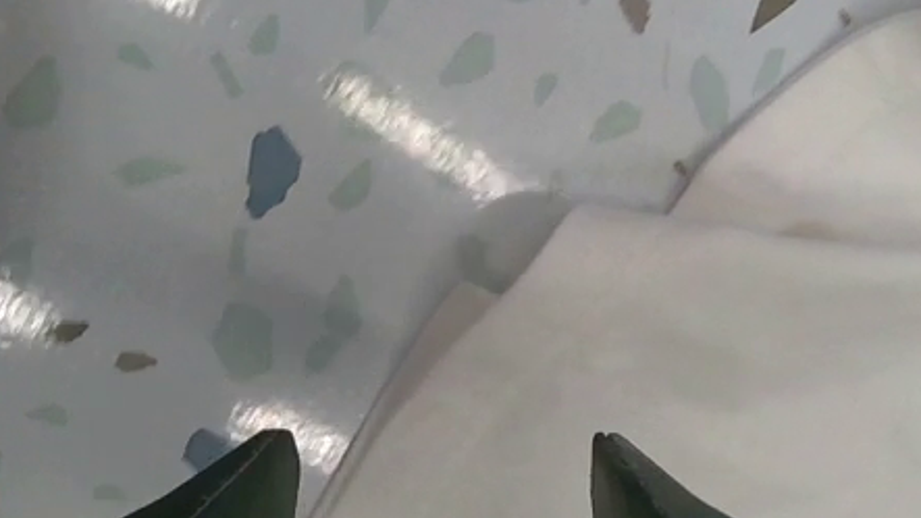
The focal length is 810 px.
In image terms, is the white cloth at (872, 313) left of the end effector? Return JSON.
Answer:
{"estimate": false}
Distance the end effector must still advance to draw even with the white cloth at (872, 313)? Give it in centimetres. Round it. Return JSON.
Answer:
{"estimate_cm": 9}
